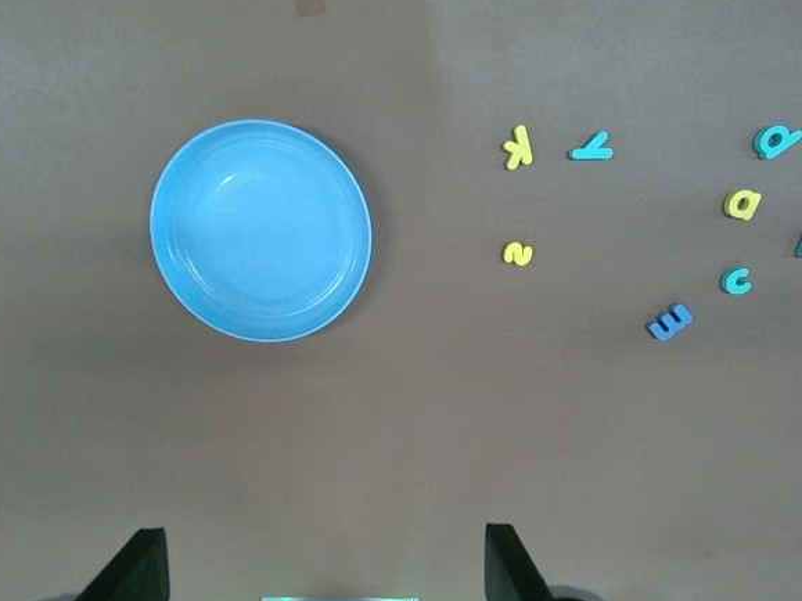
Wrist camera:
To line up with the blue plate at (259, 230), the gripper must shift left.
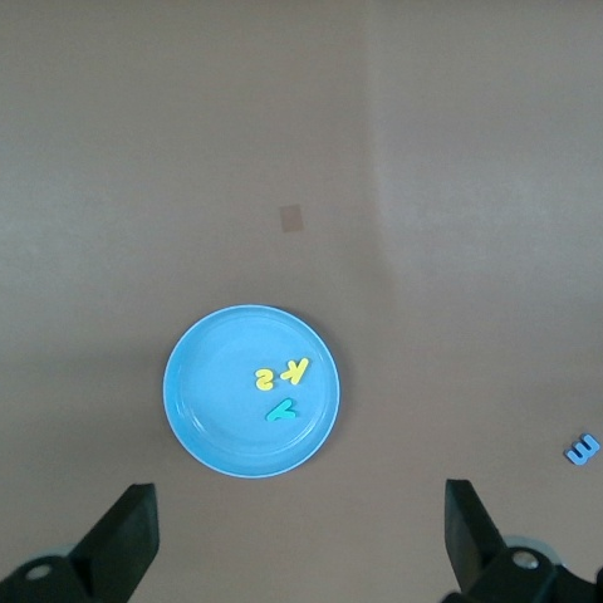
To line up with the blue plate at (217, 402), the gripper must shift left.
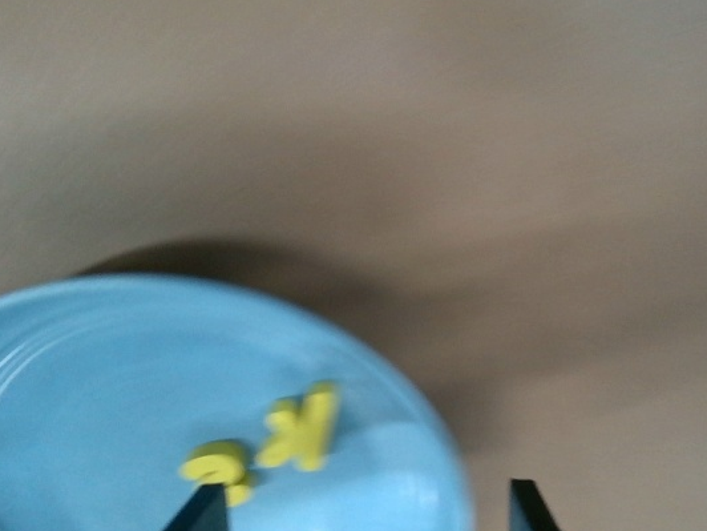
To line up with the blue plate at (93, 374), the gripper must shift left.
